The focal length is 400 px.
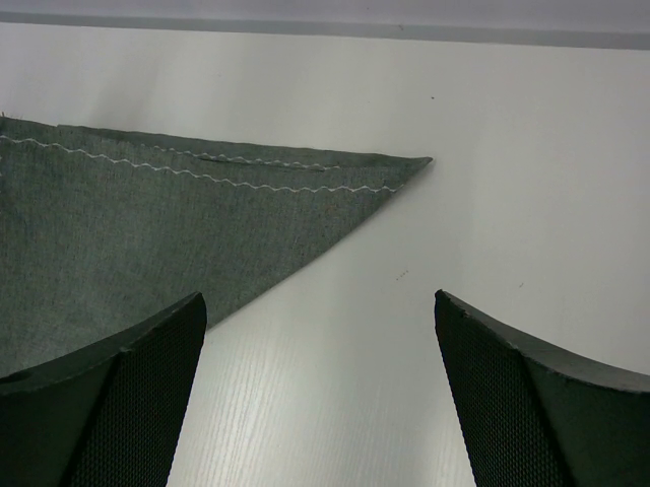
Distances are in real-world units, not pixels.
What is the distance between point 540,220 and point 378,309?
0.174 m

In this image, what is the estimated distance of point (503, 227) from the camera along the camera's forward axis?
37.6 cm

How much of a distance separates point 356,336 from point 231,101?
0.320 meters

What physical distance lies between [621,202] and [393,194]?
0.681ft

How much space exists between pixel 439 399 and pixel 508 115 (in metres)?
0.292

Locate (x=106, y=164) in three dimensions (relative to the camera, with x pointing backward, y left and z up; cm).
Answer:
(-49.3, 27.1, 10.0)

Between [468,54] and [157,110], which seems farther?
[157,110]

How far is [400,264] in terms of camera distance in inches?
15.13

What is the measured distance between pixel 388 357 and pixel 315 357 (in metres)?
0.068

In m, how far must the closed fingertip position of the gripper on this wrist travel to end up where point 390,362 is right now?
0.235

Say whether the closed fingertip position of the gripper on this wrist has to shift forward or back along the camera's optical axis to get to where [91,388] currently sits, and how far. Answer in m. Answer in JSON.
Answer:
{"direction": "back", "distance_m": 0.073}

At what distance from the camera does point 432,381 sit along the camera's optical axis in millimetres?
347

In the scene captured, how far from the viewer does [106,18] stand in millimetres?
584

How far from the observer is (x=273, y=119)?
0.466m

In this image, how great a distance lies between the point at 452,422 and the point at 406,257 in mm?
151

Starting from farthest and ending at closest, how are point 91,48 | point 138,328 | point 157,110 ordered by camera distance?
point 91,48
point 157,110
point 138,328

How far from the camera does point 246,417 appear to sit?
1.208 feet

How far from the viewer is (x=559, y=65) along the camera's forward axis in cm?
41.6

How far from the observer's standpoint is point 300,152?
0.444m

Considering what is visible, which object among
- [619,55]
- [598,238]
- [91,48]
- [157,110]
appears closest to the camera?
[598,238]

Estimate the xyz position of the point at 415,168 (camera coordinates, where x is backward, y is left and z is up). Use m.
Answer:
(-0.411, -0.096, 0.078)

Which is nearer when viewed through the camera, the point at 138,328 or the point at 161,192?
the point at 138,328

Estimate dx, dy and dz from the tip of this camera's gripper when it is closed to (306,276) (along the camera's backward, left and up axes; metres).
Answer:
(-0.250, 0.015, -0.011)

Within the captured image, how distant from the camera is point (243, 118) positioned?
1.558ft

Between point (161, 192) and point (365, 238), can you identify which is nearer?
point (365, 238)

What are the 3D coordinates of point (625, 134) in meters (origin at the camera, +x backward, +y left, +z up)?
(-0.380, -0.292, 0.107)

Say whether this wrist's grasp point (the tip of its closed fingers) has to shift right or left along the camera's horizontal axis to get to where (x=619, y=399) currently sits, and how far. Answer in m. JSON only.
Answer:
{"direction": "right", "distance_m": 0.044}
